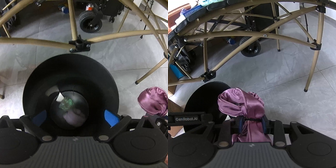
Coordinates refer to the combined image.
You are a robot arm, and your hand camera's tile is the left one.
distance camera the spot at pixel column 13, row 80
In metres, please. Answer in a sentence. The z-distance from the camera to the spot at pixel column 13, row 80 is 0.457 m.
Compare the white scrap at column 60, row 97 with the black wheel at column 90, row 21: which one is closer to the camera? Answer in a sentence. When the white scrap at column 60, row 97 and the black wheel at column 90, row 21 are compared by distance to the camera, the closer is the white scrap.
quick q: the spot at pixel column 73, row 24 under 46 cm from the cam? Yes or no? yes
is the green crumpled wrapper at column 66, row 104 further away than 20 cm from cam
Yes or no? yes
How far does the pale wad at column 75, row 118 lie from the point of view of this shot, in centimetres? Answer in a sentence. Seen from the camera, the pale wad at column 75, row 118 lies at a depth of 42.9 cm.
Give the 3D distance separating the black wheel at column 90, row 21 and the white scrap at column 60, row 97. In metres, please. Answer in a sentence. Measured in 3D, the distance from the black wheel at column 90, row 21 to the white scrap at column 60, row 97 is 0.564 m.
